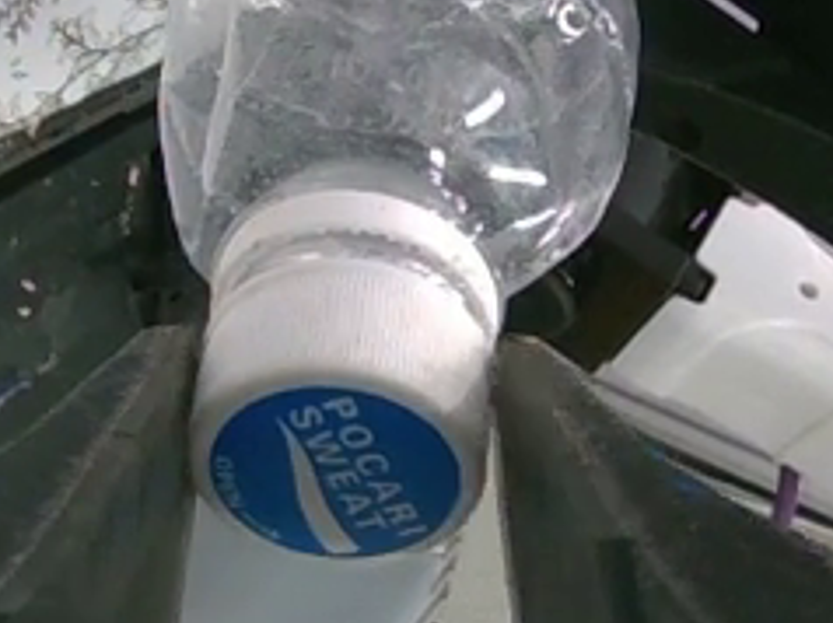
I'm about to grab the white cap near (341, 418). How wide is it?
(A) 27 millimetres
(B) 48 millimetres
(C) 85 millimetres
(A) 27 millimetres
What's farther from the viewpoint: the white cap near (341, 418) or the bottle near (397, 82)?
(A) the white cap
(B) the bottle
(B) the bottle
